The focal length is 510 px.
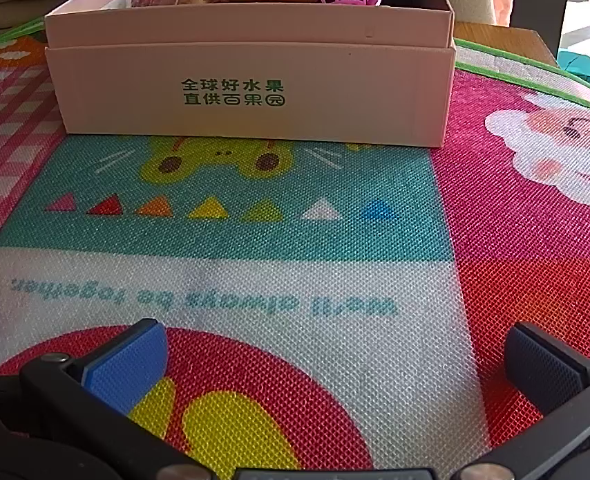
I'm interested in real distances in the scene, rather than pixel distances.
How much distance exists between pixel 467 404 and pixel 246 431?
6.2 centimetres

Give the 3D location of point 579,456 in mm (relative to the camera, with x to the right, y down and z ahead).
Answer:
(37, 30, 57)

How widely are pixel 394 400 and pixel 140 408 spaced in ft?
0.241

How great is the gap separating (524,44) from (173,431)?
37.1 cm

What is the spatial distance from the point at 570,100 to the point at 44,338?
29.9cm

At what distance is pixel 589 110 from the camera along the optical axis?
26.2 centimetres

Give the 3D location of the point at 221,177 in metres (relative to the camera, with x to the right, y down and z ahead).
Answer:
(-0.033, -0.027, 0.225)

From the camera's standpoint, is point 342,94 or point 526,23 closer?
point 342,94

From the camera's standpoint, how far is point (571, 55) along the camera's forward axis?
4.326 feet

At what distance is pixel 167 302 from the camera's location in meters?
0.172

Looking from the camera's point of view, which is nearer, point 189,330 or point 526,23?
point 189,330

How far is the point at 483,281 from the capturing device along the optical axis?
172 millimetres

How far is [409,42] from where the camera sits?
0.202m

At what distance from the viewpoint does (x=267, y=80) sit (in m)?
0.222

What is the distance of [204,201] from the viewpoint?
0.697 feet

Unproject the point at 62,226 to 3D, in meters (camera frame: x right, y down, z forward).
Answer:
(-0.099, -0.004, 0.204)

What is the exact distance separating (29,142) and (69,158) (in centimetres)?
4.0

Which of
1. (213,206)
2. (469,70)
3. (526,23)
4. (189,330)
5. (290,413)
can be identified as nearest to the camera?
(290,413)

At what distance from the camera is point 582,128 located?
24.5 centimetres

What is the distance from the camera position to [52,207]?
214mm

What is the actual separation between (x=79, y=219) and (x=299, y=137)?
4.25 inches

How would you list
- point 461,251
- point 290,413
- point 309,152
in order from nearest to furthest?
point 290,413 < point 461,251 < point 309,152

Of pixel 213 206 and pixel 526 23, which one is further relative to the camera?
pixel 526 23
